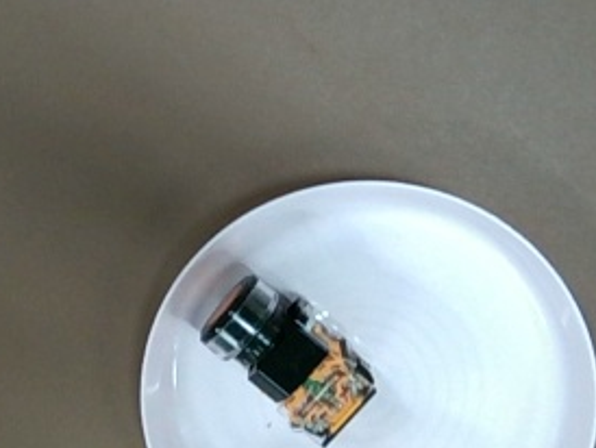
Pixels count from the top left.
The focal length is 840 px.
The camera sees the switch at (288, 351) at a depth of 0.33 m.
The camera is separated from the white plate at (477, 359) by 0.35 m.
The camera sees the spot at (268, 38) at a depth of 0.34 m.
Seen from the camera, the spot at (492, 27) lies at a depth of 0.34 m.
From the lens, the spot at (303, 436) is about 0.36 m away.
The distance from the camera to the spot at (90, 294) comes out to 0.36 m.
Along the camera's viewing axis, the spot at (125, 294) is 0.36 m out.
